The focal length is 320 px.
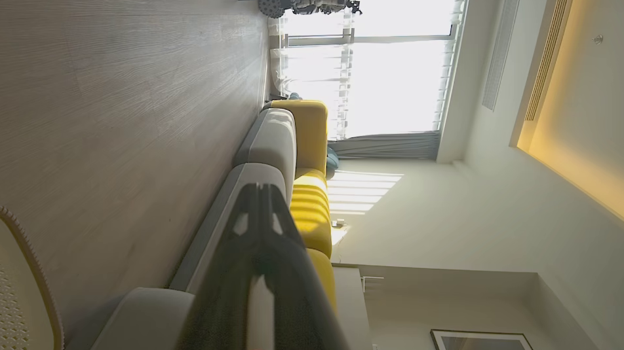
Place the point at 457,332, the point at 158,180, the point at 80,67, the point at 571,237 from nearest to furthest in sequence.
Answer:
the point at 80,67, the point at 158,180, the point at 457,332, the point at 571,237

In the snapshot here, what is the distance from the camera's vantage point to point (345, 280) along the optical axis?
2.41 m

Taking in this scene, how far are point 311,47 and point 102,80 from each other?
352.4 centimetres

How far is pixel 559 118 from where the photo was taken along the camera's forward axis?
3.23m

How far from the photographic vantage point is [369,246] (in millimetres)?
2788

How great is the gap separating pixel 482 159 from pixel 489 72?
1050 millimetres

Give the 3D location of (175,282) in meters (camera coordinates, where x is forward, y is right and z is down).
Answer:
(1.062, -0.469, 0.371)

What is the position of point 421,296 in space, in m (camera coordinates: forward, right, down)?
(2.802, 0.884, 0.992)

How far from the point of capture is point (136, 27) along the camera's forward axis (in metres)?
0.84

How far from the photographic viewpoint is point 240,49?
220.9cm

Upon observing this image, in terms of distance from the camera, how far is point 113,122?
760 mm

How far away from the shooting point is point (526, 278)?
9.290ft

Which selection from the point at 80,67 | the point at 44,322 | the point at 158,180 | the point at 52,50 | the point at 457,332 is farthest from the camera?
the point at 457,332

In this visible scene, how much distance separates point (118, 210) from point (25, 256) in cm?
45.9

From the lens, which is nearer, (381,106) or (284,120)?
(284,120)

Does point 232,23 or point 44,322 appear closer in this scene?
point 44,322

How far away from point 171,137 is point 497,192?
3812 millimetres

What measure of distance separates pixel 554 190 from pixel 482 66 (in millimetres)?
1747

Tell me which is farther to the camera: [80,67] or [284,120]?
[284,120]

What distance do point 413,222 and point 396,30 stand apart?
2.33 metres

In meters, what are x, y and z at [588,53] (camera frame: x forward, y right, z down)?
(2.863, 2.334, -1.030)

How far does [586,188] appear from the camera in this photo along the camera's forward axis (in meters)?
2.97

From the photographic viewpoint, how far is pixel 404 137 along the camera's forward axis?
4.42 metres
